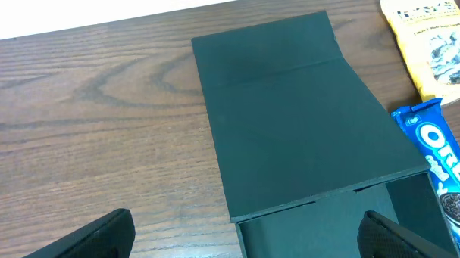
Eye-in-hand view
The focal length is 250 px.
Question: Which direction and how far sideways to align the fingertips with the blue packet, in metres? Round it.
Answer: 0.22 meters right.

Question: Estimate how much forward motion is left before the fingertips draw even with the blue packet. Answer in metres. Round it.
Answer: 0.21 meters.

